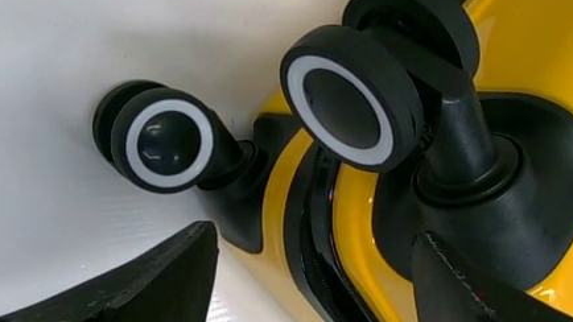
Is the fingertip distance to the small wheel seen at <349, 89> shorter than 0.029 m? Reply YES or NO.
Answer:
NO
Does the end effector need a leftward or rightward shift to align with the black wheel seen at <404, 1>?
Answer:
Right
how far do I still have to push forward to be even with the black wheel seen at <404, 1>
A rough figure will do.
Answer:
About 0.07 m
